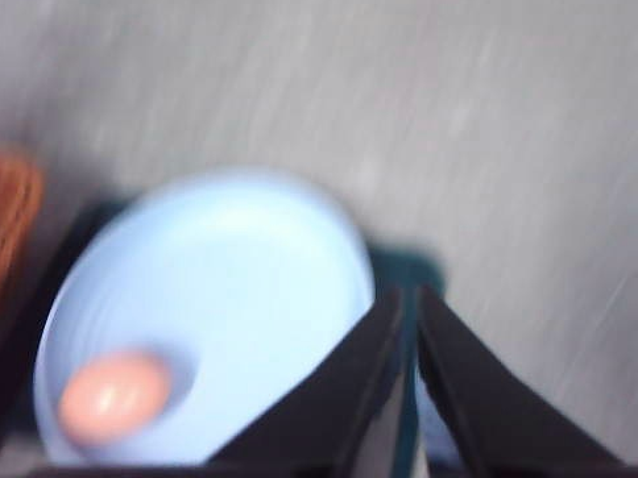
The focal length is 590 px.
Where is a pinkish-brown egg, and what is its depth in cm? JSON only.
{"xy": [119, 391], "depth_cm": 33.0}
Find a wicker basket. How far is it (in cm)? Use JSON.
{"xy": [7, 181], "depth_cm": 39.4}
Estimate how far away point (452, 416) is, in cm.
7.5
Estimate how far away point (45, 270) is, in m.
0.41
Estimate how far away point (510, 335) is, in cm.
39.1
